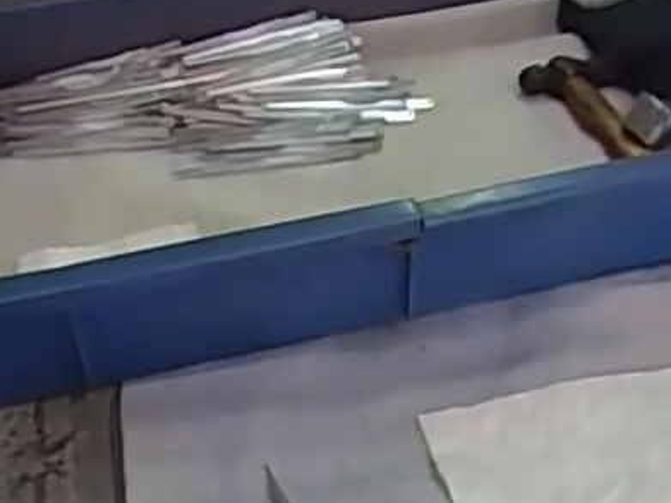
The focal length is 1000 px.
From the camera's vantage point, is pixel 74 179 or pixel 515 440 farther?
pixel 74 179

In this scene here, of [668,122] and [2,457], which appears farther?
[668,122]

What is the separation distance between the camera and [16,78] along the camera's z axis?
0.623 metres

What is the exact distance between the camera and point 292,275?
1.391ft

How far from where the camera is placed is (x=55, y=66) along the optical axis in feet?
2.055

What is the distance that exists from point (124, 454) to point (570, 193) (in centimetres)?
21.7

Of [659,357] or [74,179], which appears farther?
[74,179]

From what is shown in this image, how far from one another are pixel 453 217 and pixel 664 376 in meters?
0.118

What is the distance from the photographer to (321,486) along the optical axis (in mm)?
400

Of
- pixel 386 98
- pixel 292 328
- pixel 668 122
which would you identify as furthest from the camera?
pixel 386 98

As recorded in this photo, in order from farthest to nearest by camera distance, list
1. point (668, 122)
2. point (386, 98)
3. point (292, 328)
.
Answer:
point (386, 98)
point (668, 122)
point (292, 328)

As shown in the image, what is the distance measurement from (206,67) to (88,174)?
0.102 meters

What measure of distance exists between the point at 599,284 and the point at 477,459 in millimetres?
123

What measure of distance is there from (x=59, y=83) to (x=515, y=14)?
0.301m

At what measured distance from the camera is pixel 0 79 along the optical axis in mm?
618

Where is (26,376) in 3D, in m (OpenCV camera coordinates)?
(-0.134, 0.054, 0.426)

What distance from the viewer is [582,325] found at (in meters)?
0.458

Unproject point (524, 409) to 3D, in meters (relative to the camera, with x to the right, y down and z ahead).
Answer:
(0.079, 0.067, 0.425)

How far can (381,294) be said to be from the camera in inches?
17.55

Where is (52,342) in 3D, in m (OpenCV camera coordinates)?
(-0.116, 0.037, 0.405)

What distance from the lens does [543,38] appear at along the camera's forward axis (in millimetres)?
667

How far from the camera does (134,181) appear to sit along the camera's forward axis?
0.569 m

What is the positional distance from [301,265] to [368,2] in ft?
0.930
